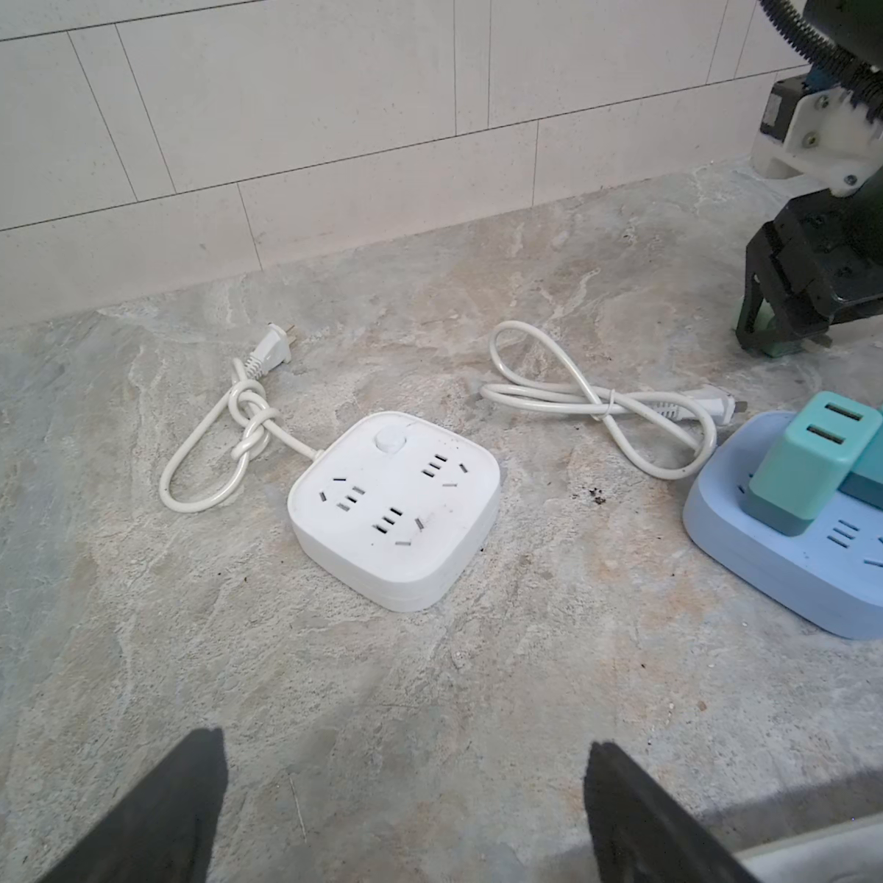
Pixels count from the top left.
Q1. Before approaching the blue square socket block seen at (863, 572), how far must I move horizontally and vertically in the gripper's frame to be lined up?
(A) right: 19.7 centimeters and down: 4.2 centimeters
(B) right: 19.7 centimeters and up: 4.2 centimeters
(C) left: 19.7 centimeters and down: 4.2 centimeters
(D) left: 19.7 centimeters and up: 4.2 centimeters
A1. (A) right: 19.7 centimeters and down: 4.2 centimeters

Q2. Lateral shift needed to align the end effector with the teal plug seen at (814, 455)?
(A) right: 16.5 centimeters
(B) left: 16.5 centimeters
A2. (A) right: 16.5 centimeters

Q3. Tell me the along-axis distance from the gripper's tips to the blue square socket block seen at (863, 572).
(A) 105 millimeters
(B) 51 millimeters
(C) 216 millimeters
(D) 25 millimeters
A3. (A) 105 millimeters

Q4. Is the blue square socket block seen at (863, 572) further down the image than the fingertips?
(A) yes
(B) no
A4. (B) no

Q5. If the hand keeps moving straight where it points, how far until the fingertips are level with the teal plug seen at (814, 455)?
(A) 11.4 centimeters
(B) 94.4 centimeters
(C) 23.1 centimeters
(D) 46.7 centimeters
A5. (A) 11.4 centimeters

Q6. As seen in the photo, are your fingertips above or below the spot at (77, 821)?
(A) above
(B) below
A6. (A) above

